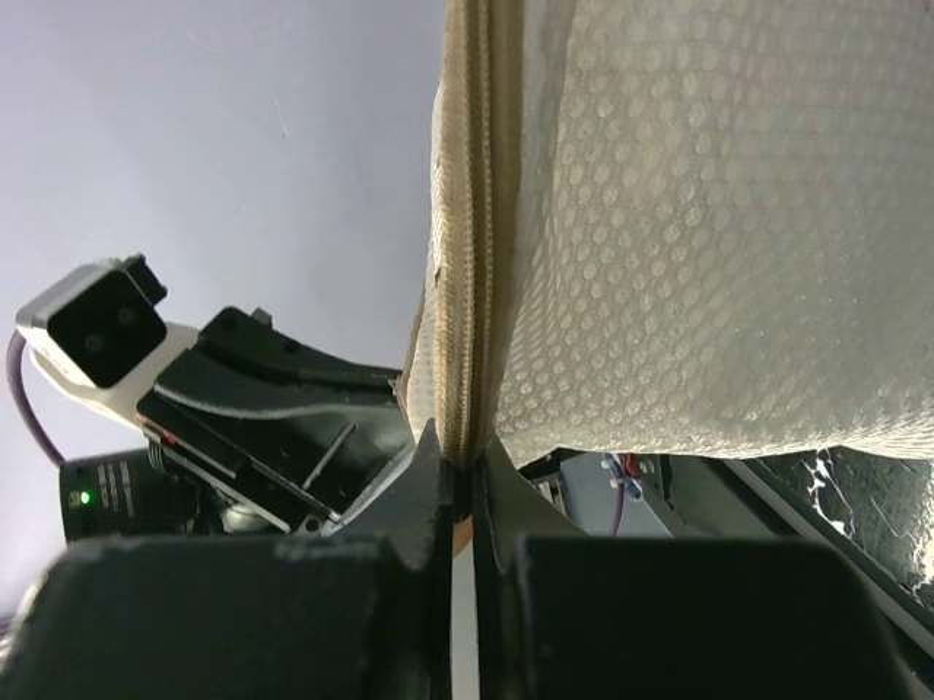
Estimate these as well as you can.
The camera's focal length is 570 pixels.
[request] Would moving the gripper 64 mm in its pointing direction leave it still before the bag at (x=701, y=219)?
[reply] nope
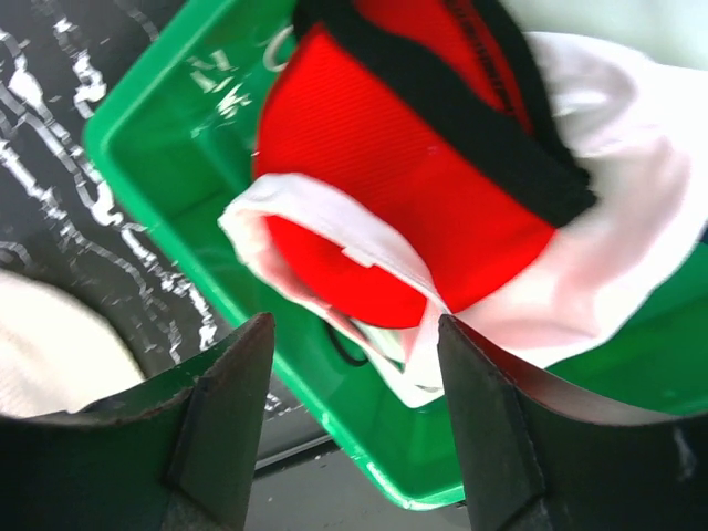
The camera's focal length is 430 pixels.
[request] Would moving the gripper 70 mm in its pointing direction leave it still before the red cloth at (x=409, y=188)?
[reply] nope
